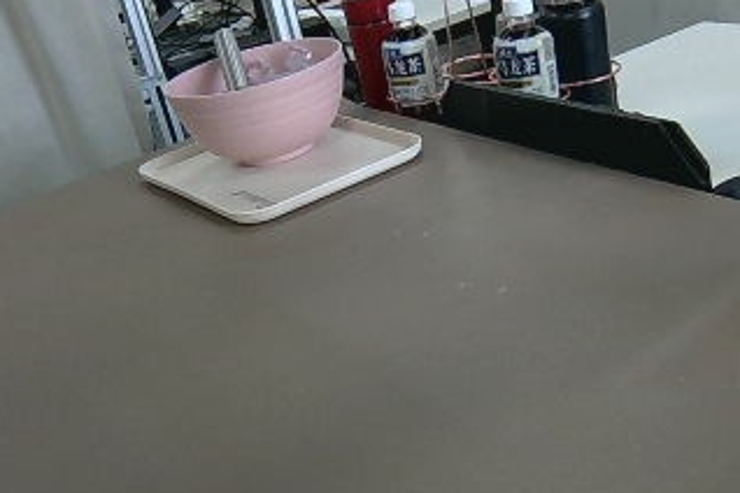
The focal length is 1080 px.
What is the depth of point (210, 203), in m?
1.06
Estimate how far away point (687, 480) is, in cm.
54.4
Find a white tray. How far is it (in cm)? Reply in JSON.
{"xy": [250, 194], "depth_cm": 108.5}
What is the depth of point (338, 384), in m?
0.71
